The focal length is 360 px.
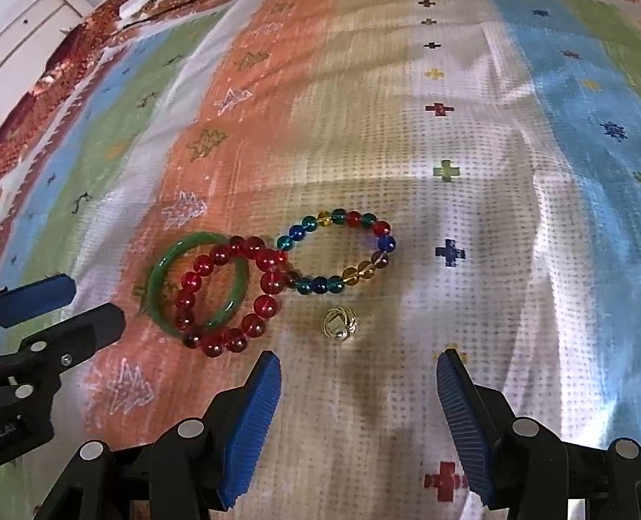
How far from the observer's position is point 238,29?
39.7cm

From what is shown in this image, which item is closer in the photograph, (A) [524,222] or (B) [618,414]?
(B) [618,414]

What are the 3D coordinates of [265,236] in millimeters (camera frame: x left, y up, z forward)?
(34, 15, 221)

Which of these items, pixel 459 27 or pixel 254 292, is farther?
pixel 459 27

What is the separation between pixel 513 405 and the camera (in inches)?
5.28

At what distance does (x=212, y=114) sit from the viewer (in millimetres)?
308

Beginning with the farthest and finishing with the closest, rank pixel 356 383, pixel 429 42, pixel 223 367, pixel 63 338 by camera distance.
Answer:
1. pixel 429 42
2. pixel 223 367
3. pixel 356 383
4. pixel 63 338

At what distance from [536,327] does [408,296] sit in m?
0.07

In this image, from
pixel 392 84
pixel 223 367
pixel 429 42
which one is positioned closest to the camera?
pixel 223 367

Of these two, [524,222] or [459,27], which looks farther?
[459,27]

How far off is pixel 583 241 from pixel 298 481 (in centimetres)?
19.4

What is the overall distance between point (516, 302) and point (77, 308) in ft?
0.99

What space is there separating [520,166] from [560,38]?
0.23 metres

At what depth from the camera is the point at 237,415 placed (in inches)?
3.33

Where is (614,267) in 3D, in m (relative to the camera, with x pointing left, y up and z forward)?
(-0.156, -0.003, 0.144)

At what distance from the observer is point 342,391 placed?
0.16 meters

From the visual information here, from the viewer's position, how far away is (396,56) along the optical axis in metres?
0.28

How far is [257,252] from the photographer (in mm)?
206

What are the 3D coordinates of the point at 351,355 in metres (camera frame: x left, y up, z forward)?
(-0.015, -0.047, 0.171)

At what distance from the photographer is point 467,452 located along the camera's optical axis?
76 millimetres

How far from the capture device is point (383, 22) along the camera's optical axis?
32.1 centimetres

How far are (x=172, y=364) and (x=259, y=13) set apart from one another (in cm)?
46.0

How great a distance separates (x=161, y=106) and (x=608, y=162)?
0.42m
